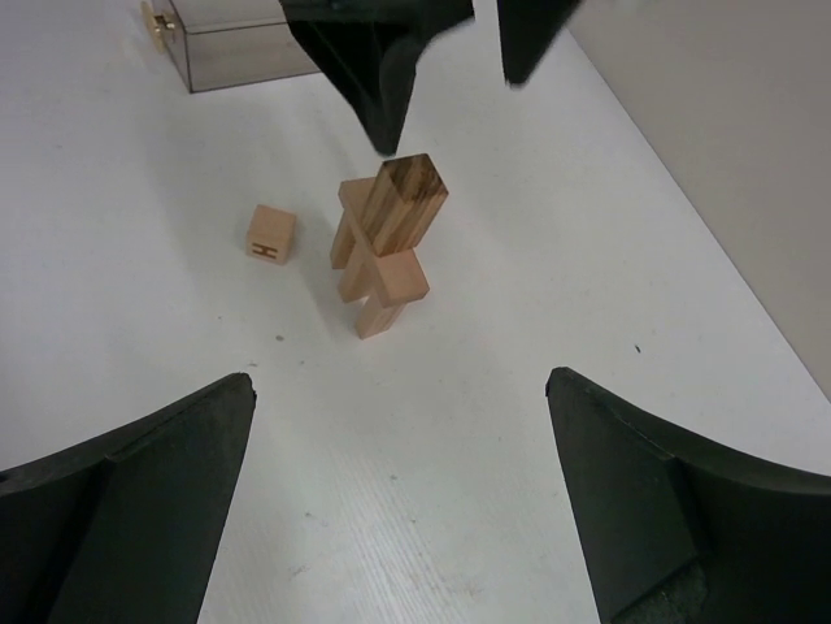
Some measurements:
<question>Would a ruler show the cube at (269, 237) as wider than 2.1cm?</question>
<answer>Yes</answer>
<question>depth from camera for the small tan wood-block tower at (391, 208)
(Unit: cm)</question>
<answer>Depth: 28.7cm.</answer>
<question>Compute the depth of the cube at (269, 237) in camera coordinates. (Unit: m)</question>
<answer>Roughly 0.373m from the viewpoint.</answer>
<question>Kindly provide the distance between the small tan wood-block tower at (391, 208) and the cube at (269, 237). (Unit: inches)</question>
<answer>5.0in</answer>
